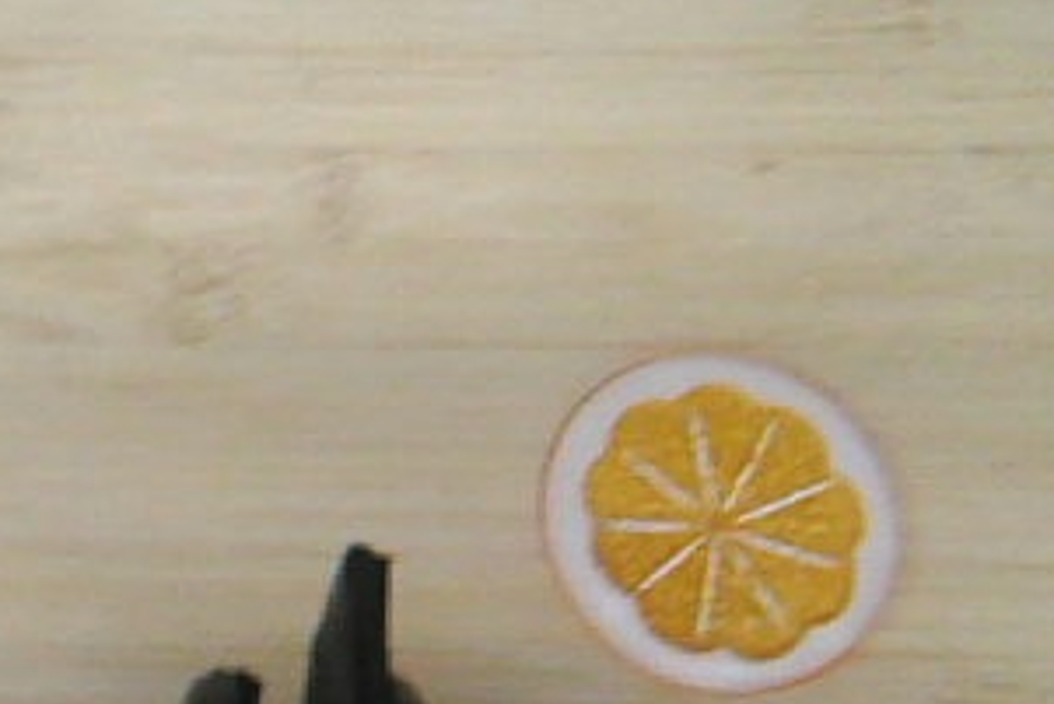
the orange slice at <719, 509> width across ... 0.058 meters.
